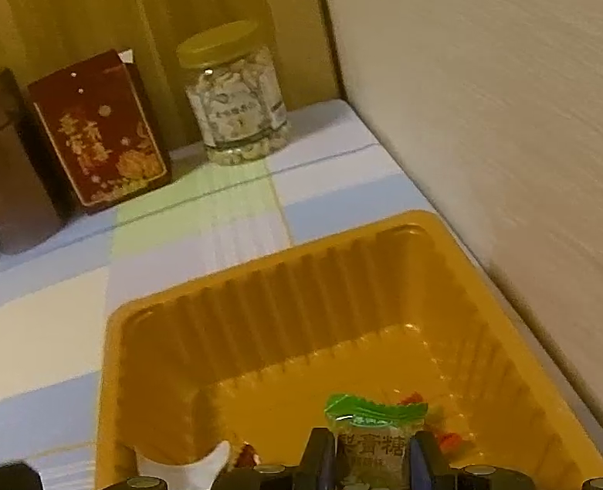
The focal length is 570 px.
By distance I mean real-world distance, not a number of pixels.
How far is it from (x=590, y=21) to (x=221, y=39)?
0.46 meters

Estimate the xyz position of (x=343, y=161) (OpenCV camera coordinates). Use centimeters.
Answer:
(4.1, -8.5, 58.0)

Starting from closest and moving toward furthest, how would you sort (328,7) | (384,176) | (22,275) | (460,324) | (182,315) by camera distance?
(460,324), (182,315), (384,176), (22,275), (328,7)

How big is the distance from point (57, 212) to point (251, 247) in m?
0.28

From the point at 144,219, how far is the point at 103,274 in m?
0.09

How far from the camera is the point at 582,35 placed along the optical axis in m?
0.20

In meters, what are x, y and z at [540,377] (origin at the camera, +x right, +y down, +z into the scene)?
(0.103, 0.056, 0.231)

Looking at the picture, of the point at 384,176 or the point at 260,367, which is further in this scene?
the point at 384,176

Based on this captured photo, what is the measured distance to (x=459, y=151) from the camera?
1.276ft

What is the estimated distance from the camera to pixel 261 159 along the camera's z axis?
62.7 cm

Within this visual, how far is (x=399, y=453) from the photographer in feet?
0.43

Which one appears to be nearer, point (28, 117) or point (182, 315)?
point (182, 315)

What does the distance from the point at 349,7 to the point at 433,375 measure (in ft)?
1.30

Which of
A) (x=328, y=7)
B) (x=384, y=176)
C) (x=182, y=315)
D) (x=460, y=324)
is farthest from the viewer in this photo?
(x=328, y=7)

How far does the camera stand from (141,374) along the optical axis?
0.33 meters

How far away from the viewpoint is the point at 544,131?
259 mm

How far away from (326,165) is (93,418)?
332 millimetres

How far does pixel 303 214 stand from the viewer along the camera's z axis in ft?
1.69

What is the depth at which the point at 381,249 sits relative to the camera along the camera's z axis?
35.3cm

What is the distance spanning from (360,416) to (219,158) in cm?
52.3

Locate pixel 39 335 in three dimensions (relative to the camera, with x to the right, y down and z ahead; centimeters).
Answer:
(-23.8, 7.5, 48.1)

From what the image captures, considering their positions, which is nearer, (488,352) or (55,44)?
(488,352)

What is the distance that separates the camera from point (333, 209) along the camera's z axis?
0.51 meters
